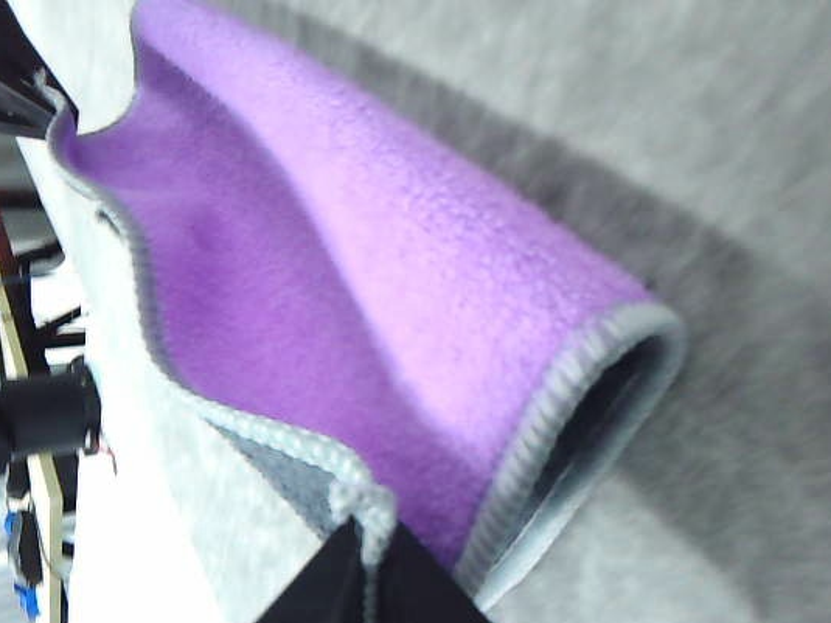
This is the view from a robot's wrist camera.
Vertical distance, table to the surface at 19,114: 6.8 cm.
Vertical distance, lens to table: 10.5 cm.
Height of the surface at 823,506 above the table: 0.0 cm.
